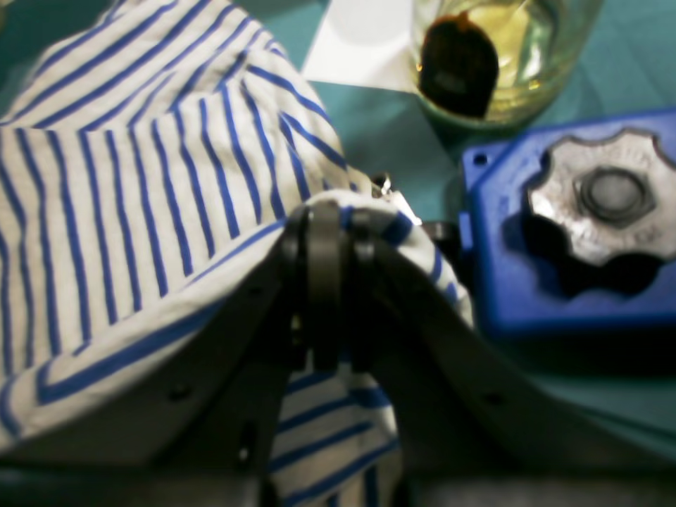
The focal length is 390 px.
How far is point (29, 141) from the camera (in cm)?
27.1
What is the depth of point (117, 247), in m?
0.245
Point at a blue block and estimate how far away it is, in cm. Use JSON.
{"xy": [611, 218], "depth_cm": 15.0}
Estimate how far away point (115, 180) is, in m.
0.259
